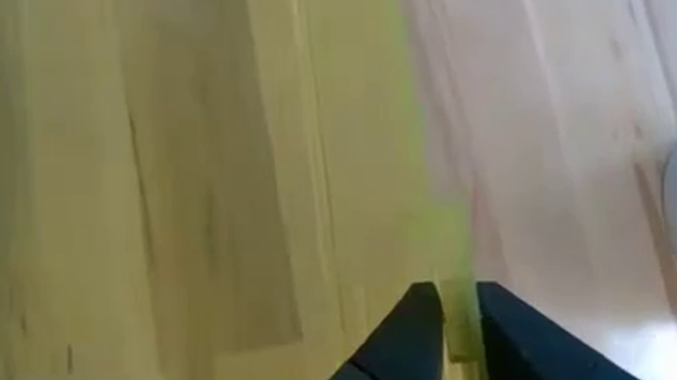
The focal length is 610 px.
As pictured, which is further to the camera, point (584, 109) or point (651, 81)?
point (651, 81)

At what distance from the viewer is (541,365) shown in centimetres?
7.0

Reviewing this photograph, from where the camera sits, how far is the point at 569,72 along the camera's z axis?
0.946ft

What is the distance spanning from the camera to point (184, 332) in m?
0.189

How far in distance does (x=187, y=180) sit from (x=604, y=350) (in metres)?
0.184

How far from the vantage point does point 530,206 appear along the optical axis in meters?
0.256

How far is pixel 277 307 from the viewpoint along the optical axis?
0.202 m

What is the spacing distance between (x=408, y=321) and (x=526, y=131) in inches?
7.86

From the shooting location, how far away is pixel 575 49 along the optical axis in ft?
0.967

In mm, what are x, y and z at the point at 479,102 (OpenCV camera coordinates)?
(62, -38, 261)

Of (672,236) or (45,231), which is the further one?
(672,236)

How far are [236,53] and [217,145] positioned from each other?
3.6 cm

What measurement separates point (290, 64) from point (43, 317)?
116 mm

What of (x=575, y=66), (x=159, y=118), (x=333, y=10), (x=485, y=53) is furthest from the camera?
(x=575, y=66)

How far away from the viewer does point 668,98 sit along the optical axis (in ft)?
1.031

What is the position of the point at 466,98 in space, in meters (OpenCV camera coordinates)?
(0.056, -0.039, 0.258)

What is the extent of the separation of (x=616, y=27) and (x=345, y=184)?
0.193 m

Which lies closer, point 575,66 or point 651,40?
point 575,66

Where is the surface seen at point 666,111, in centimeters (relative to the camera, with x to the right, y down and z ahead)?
(17.7, -4.3, 31.1)

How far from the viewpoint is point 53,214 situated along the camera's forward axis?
0.606ft

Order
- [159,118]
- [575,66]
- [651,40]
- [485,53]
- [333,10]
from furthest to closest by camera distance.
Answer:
[651,40], [575,66], [485,53], [333,10], [159,118]

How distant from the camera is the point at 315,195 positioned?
0.716 ft

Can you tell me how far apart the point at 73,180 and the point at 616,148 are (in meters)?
0.237
